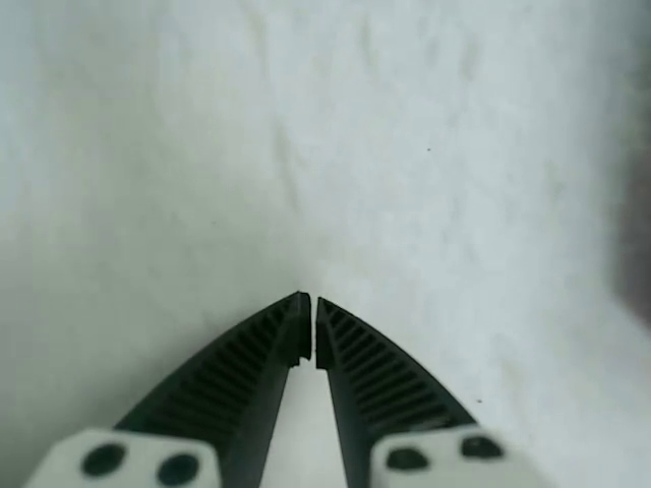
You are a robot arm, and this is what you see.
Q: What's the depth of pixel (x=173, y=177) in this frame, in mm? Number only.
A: 136
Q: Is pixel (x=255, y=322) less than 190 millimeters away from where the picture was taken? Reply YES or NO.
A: YES
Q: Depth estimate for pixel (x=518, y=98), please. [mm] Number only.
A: 145
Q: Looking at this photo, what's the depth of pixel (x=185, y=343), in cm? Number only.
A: 13.1
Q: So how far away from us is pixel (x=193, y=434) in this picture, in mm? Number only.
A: 81
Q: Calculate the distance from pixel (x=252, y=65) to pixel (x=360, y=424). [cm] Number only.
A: 10.9
